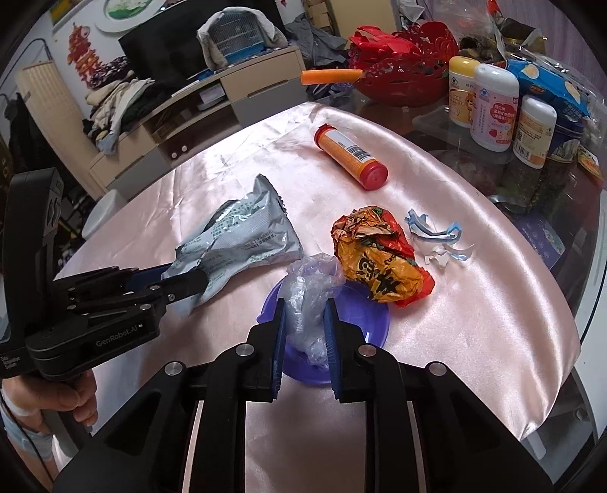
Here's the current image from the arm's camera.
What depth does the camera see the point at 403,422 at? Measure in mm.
44 millimetres.
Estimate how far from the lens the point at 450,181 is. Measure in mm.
The camera is 156 millimetres from the point at 450,181.
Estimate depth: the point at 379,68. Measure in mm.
I'd estimate 229 millimetres.
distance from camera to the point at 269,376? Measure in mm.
It's 66 millimetres away.
